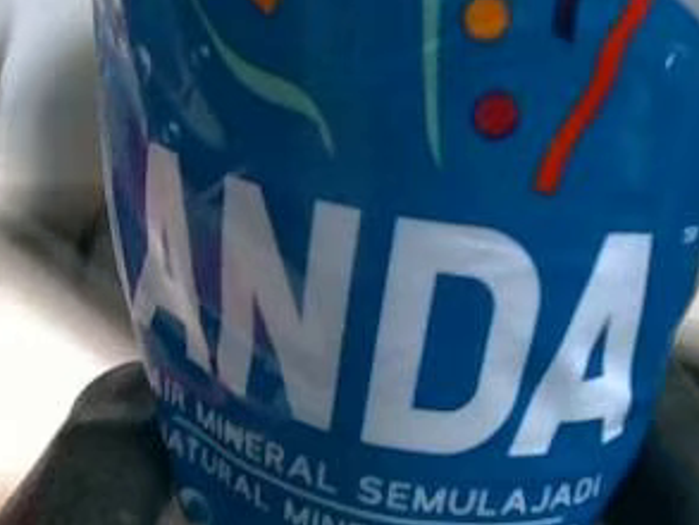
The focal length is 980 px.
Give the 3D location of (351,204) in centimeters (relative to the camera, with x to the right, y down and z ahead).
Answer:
(0.0, -0.3, 5.9)

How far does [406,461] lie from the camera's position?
63 mm

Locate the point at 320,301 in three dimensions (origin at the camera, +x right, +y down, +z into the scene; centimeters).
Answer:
(-0.2, 0.3, 6.1)

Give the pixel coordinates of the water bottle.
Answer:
(418, 282)

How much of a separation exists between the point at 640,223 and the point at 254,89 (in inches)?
0.99

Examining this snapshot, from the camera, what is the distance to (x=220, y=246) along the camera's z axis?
0.06m

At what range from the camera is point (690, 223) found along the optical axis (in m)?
0.06

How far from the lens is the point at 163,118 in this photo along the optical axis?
2.50 inches

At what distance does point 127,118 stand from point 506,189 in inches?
1.03

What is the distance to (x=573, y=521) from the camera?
70 millimetres

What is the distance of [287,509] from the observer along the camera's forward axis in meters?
0.07

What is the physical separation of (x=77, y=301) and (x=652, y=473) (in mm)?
470

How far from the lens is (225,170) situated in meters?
0.06

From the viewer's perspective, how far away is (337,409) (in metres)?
0.06
